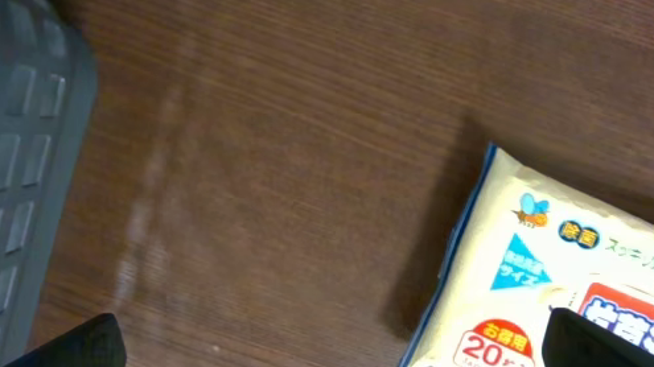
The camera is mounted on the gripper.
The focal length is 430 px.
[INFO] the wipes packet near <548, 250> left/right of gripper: right
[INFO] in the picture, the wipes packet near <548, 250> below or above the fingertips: above
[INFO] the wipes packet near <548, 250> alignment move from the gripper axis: 4.4 inches to the right / 2.3 inches down
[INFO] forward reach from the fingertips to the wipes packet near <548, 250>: 4.5 inches
